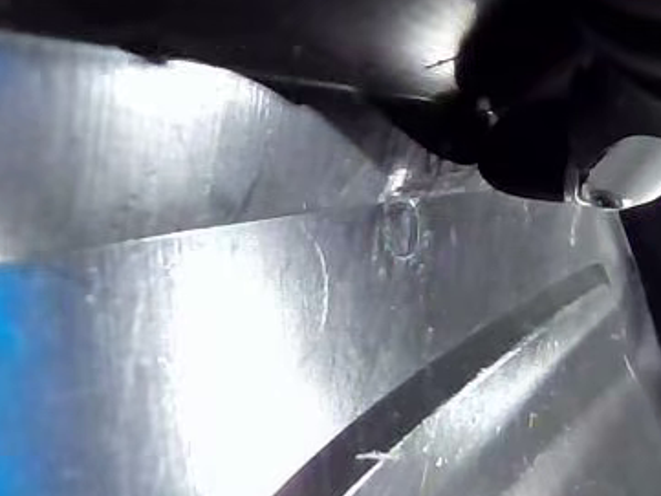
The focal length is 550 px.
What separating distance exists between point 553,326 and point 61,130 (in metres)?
0.135

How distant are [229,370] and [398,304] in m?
0.040

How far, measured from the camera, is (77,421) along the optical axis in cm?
7.6

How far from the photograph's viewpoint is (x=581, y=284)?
17.5 centimetres

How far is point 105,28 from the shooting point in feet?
0.264

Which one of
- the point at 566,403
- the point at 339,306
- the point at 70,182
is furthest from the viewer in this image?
the point at 566,403

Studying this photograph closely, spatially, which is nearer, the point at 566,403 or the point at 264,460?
the point at 264,460

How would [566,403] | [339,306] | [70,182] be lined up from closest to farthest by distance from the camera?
[70,182]
[339,306]
[566,403]

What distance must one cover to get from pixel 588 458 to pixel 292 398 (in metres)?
0.116

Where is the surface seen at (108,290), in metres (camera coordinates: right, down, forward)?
(-0.029, 0.005, 0.080)

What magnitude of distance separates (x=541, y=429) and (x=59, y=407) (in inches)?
4.70

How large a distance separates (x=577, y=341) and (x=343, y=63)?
0.392ft

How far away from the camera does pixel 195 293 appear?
0.286 ft

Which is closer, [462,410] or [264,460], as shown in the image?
[264,460]

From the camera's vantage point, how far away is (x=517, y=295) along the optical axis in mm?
146

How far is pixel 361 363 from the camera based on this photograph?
10.7 centimetres

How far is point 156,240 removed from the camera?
0.277 feet

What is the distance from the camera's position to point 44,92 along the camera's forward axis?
7.6cm

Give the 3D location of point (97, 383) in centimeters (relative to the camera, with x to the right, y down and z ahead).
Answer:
(-2.9, 1.7, 7.7)

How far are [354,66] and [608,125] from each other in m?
0.046

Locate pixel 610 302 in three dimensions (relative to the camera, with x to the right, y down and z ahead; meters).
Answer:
(0.098, 0.020, 0.186)

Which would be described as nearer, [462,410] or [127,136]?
[127,136]

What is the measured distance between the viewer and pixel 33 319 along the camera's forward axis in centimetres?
7.4
